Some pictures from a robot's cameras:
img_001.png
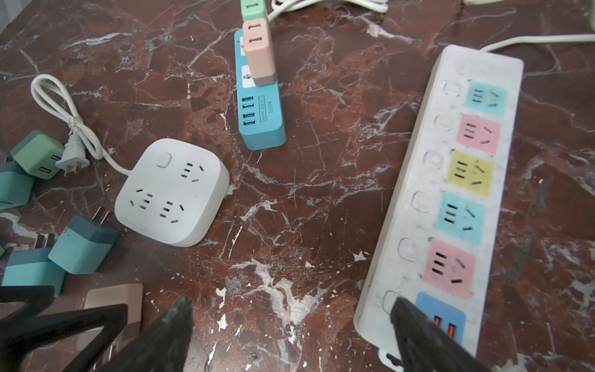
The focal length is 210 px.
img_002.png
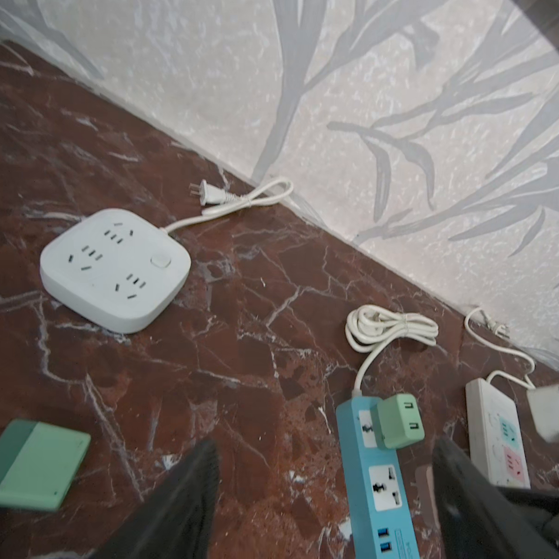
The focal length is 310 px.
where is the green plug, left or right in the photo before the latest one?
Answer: left
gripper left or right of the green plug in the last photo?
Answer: left
